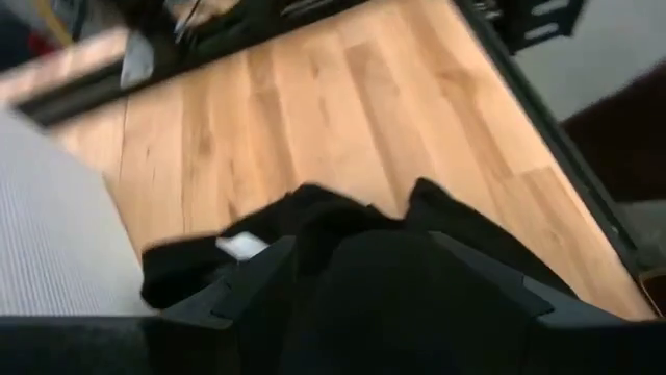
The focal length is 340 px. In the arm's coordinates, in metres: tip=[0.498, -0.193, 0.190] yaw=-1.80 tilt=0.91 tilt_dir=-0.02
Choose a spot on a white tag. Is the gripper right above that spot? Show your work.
White tag: at (244, 245)
Spot straight below the gripper: (407, 326)
Gap right in the picture ≈ -0.125 m
Gap up in the picture ≈ 0.063 m
Picture right, in the arm's axes = (cos(yaw), sin(yaw)) = (cos(-1.80), sin(-1.80)) = (-0.227, -0.974)
Picture up, in the arm's axes = (-sin(yaw), cos(yaw)) = (0.974, -0.227)
Move = gap right · picture right + gap up · picture up = -0.125 · (-0.227, -0.974) + 0.063 · (0.974, -0.227) = (0.090, 0.107) m
Target = tip + move = (0.498, -0.193) + (0.090, 0.107) = (0.588, -0.086) m
Distance to move = √(0.090² + 0.107²) = 0.140 m
Lined up (within 0.02 m)? 0.140 ≥ 0.02, so no
